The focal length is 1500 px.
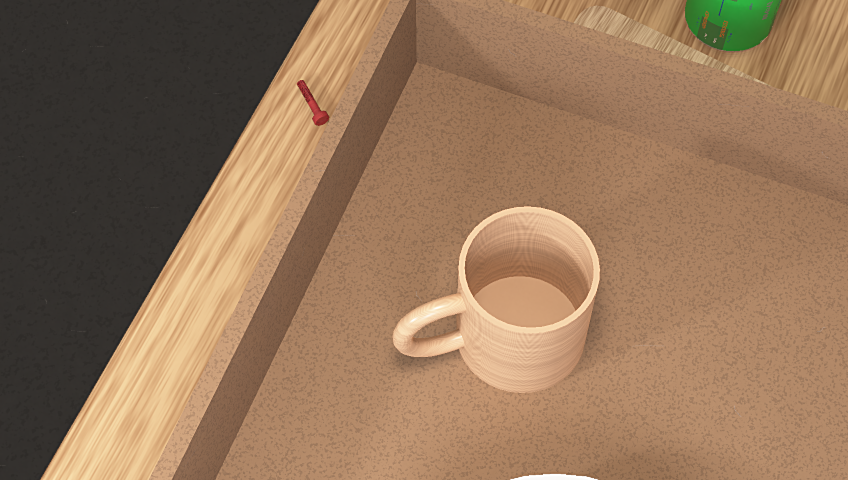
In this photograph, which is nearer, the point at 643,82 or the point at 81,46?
the point at 643,82

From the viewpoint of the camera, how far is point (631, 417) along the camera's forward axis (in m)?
0.783

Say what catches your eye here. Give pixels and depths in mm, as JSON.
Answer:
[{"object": "mug", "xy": [520, 290], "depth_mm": 812}]

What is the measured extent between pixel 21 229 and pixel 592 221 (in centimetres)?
95.2

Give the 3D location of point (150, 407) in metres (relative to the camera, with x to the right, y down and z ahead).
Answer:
(-0.144, 0.088, 0.790)

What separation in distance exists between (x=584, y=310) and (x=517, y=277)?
0.095 metres

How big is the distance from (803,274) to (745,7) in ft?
0.509

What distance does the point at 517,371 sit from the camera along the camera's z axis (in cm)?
76.4

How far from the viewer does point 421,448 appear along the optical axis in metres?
0.775

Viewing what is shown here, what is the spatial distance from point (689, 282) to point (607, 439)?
4.06 inches

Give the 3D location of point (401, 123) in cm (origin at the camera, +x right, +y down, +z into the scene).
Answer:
(-1.3, -6.7, 86.6)

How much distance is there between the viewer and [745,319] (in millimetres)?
808

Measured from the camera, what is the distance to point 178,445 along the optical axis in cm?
70.1

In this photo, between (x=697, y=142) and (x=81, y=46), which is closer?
(x=697, y=142)

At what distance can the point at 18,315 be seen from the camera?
1.579m

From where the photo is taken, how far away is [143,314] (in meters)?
0.815

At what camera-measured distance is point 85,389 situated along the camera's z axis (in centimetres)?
154.0

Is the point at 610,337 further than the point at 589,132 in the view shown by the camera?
No
